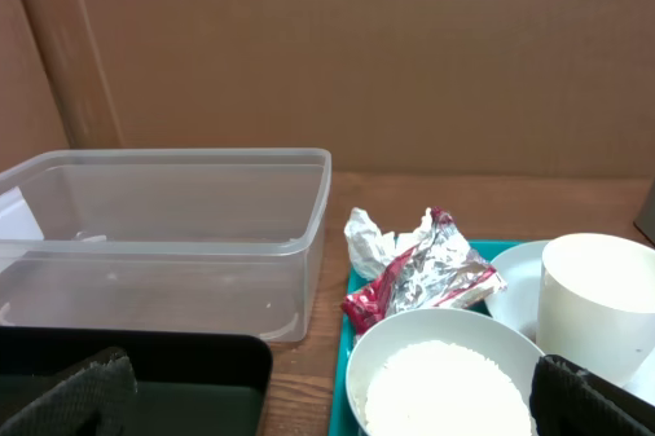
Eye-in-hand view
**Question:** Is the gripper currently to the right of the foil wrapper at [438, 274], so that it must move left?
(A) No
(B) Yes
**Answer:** A

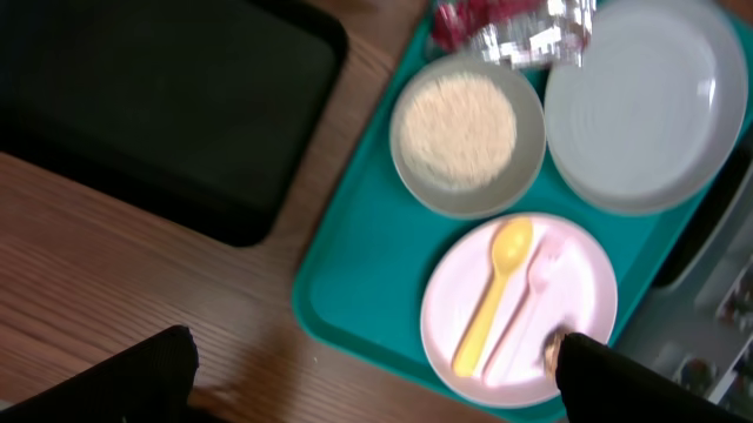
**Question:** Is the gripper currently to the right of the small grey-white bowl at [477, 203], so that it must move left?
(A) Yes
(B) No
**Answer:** B

